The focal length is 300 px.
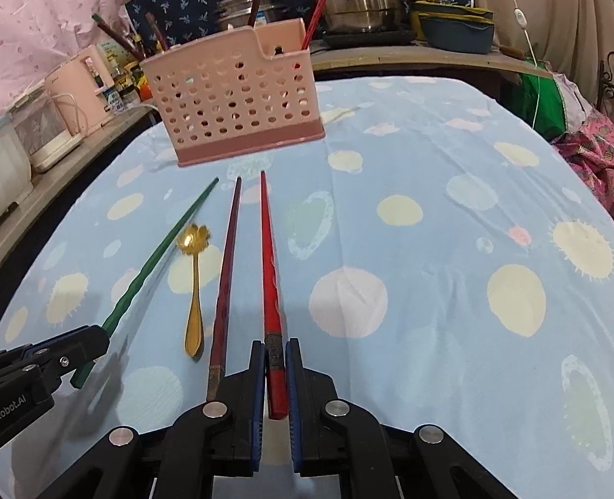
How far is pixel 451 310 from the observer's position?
153 millimetres

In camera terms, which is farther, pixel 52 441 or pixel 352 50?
pixel 352 50

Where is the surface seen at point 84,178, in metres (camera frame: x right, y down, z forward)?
(-0.419, -0.147, 0.456)

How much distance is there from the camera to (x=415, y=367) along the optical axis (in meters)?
0.136

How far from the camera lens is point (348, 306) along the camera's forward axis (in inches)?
6.65

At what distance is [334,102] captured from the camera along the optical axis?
0.425 metres

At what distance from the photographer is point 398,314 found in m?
0.159

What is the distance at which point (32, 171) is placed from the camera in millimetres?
536

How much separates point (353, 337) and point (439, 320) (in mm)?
49

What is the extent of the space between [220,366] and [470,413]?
131 millimetres

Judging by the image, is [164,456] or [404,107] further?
[404,107]

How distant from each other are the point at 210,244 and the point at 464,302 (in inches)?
7.27

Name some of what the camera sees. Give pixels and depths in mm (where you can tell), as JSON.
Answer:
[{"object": "bright red chopstick", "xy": [270, 270]}, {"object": "dark red chopstick", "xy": [226, 284], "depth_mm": 194}, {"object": "spoon", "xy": [194, 299], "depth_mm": 191}]

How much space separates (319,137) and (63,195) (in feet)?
1.476

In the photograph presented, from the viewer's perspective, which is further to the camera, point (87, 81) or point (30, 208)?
point (87, 81)

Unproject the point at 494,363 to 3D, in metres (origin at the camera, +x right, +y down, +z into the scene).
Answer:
(0.099, 0.055, 0.127)

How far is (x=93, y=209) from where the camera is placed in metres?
0.333

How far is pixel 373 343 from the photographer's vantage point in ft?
0.491
